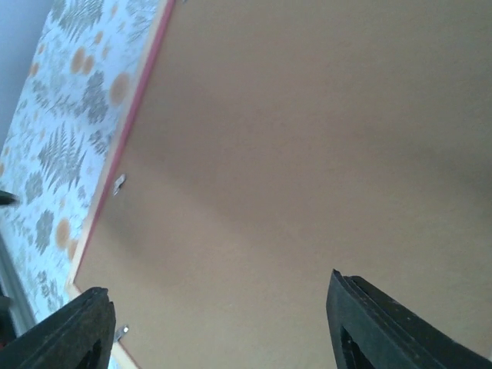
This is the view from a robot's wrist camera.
1. Relative to the gripper, where exactly is the brown backing seen at <329, 150>: left/right, above/below, ahead/behind (cm)?
right: 7, up: 1, forward: 12
